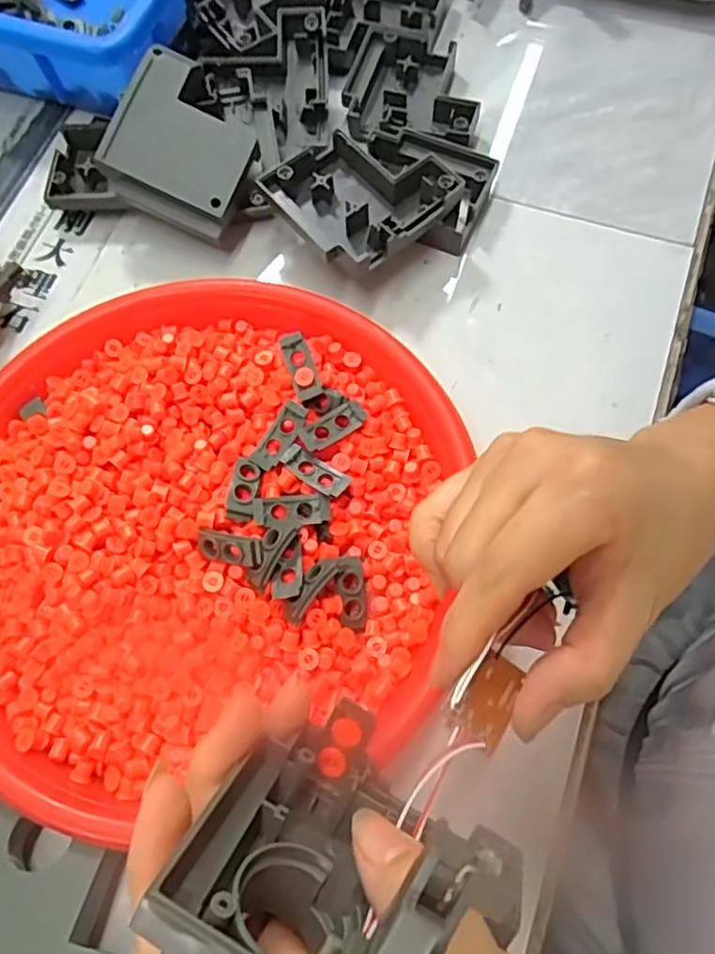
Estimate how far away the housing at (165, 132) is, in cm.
36.5
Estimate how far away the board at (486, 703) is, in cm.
19.4
